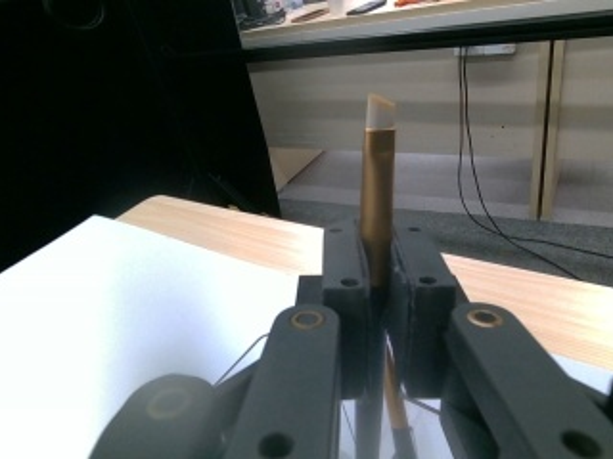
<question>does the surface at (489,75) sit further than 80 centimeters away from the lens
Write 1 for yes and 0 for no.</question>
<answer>1</answer>
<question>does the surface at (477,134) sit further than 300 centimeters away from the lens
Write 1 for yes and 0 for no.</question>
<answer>0</answer>
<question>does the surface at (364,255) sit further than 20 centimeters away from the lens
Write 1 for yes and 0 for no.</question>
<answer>0</answer>
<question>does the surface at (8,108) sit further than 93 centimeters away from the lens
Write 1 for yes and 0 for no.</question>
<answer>1</answer>
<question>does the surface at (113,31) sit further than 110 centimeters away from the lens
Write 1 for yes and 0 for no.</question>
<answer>1</answer>
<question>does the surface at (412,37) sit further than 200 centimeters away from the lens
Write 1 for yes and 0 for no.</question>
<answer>0</answer>
